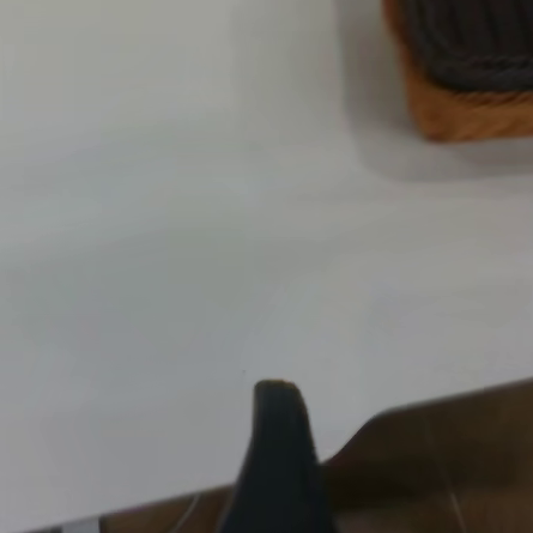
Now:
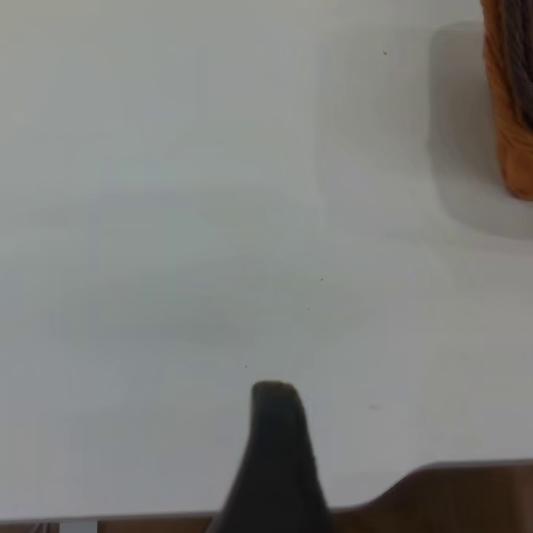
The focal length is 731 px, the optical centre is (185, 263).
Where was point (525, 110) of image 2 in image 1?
[426, 67]
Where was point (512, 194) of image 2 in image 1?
[426, 139]
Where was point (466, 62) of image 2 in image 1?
[370, 14]
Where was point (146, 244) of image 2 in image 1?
[92, 241]
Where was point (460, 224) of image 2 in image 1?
[382, 176]
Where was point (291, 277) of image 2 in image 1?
[233, 251]
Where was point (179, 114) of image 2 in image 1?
[102, 105]
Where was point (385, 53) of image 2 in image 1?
[292, 15]
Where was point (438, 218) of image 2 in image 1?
[362, 173]
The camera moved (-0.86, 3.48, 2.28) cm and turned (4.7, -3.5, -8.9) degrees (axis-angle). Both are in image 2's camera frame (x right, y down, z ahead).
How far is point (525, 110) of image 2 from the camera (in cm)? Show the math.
Match in image 1: (426, 67)
Lens distortion: small
With the camera's turn undone = (426, 67) rotated by (-4.7, 3.5, 8.9) degrees = (495, 169)
Disparity in y = 169 - 110 = 59 px
Pixels from centre = 169 - 263 = -94 px
Depth = (focal length * move down - pixels from centre * move ahead) / disparity = (731 * 3.48 - (-94) * 2.28) / 59 = (2543.88 - (-214.32)) / 59 = 2758.2 / 59 = 46.7 cm
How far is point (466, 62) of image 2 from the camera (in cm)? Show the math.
Match in image 1: (370, 14)
Lens distortion: small
With the camera's turn undone = (370, 14) rotated by (-4.7, 3.5, 8.9) degrees = (445, 110)
Disparity in y = 110 - 62 = 48 px
Pixels from centre = 110 - 263 = -153 px
Depth = (focal length * move down - pixels from centre * move ahead) / disparity = (731 * 3.48 - (-153) * 2.28) / 48 = (2543.88 - (-348.84)) / 48 = 2892.72 / 48 = 60.3 cm
